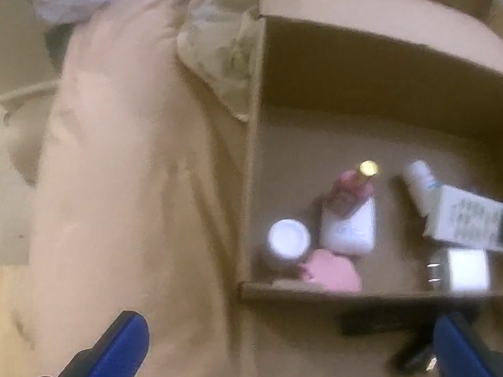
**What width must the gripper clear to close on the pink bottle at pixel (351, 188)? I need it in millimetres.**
26 mm

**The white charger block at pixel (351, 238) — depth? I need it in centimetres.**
25.7 cm

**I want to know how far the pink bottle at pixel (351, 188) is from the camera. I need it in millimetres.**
225 mm

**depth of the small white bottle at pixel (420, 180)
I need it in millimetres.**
281 mm

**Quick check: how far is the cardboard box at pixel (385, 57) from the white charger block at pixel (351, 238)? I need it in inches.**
5.7 in

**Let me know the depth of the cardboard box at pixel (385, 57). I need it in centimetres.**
24.1 cm

